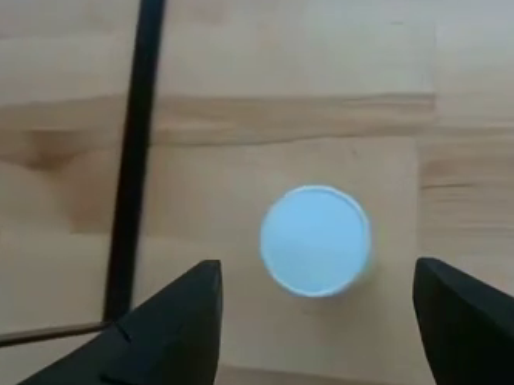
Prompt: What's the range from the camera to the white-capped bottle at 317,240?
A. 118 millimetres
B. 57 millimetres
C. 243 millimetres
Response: A. 118 millimetres

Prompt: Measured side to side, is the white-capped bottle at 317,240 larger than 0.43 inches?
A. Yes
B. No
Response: A. Yes

